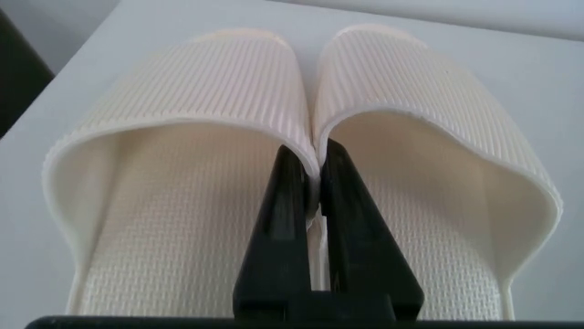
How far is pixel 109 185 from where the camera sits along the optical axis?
15.8 centimetres

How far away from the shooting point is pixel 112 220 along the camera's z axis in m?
0.155

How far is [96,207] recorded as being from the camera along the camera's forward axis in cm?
15.3

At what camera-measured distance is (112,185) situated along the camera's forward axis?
15.9 centimetres

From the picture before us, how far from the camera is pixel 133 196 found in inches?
6.20

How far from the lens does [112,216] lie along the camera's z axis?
0.156 meters

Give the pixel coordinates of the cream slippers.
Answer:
(210, 137)
